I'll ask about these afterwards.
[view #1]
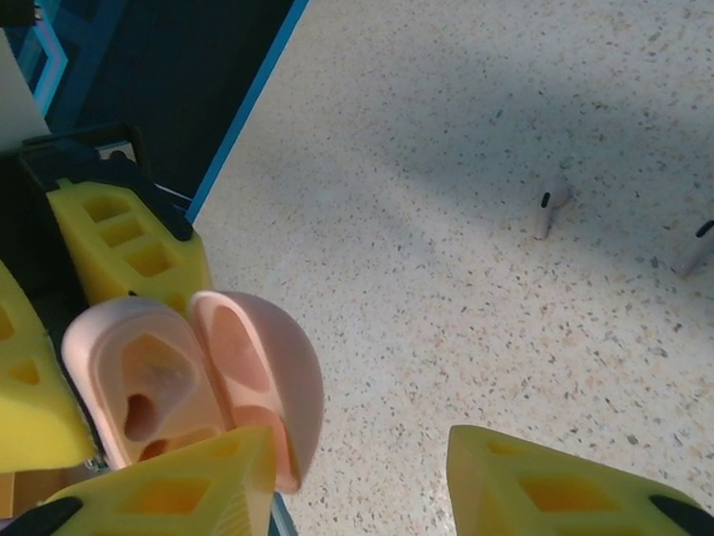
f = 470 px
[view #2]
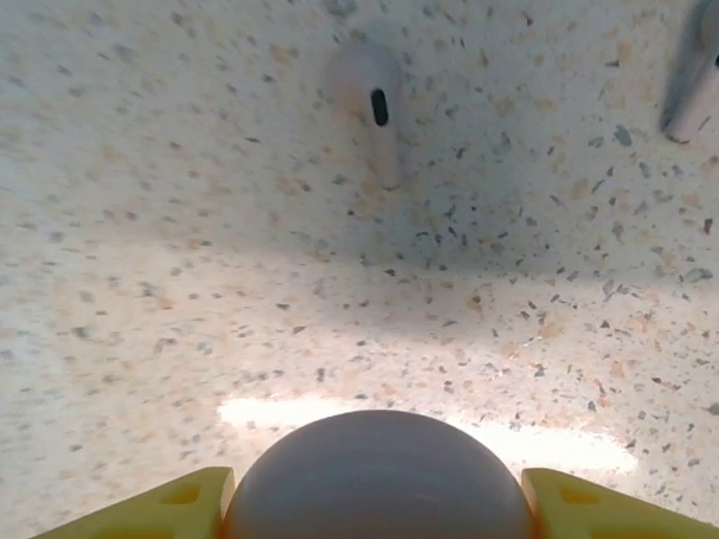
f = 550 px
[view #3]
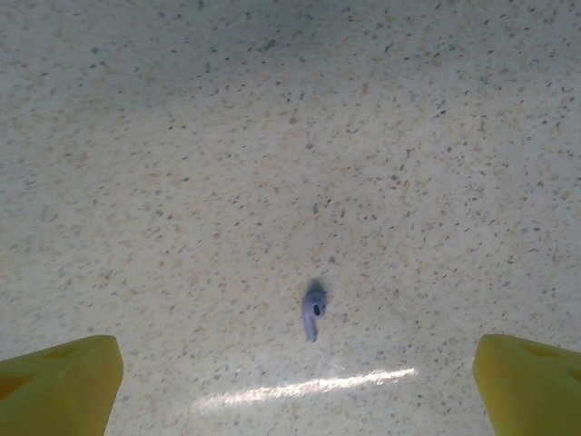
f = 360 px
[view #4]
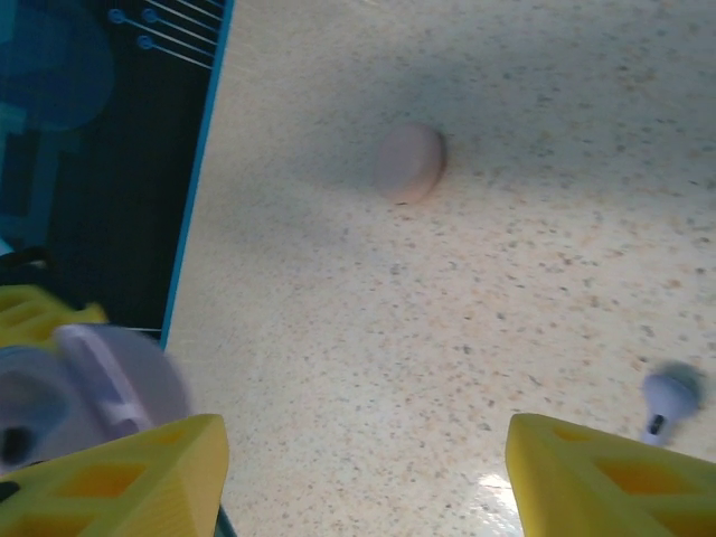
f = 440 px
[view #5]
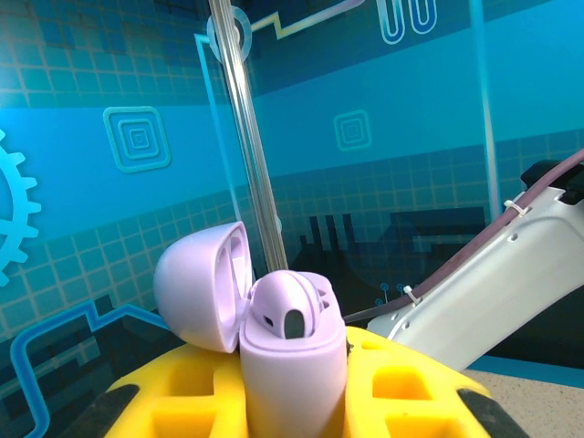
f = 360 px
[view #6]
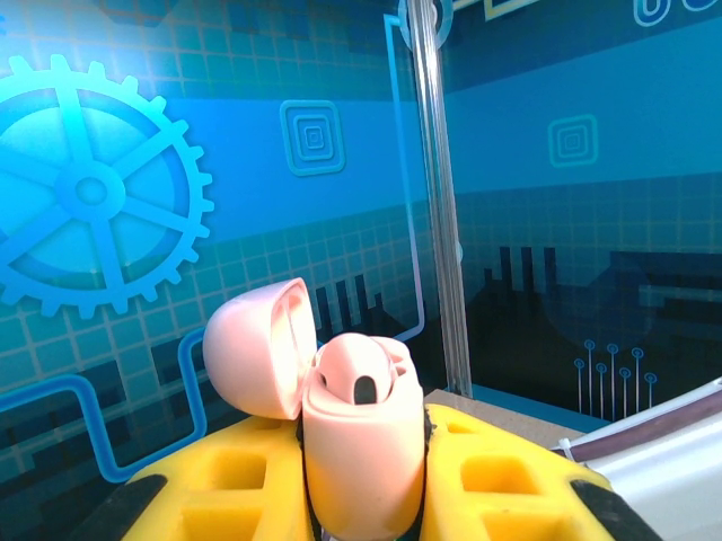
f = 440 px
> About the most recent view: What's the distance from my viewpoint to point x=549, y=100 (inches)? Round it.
28 in
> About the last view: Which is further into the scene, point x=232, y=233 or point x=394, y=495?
point x=232, y=233
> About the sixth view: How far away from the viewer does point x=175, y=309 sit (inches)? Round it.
22 in
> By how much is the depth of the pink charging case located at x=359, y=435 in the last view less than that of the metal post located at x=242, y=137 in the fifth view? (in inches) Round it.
31 in
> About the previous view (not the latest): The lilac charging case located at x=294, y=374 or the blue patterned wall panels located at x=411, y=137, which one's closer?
the lilac charging case
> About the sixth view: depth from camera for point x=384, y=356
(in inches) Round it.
3 in
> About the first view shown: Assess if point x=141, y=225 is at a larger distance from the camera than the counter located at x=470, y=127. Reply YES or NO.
NO
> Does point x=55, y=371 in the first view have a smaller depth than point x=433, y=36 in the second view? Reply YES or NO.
YES
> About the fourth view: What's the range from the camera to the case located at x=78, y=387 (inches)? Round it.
4 in
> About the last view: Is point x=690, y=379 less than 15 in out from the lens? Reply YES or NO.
NO
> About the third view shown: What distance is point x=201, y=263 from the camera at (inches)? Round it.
9 in
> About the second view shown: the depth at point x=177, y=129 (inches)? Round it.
6 in
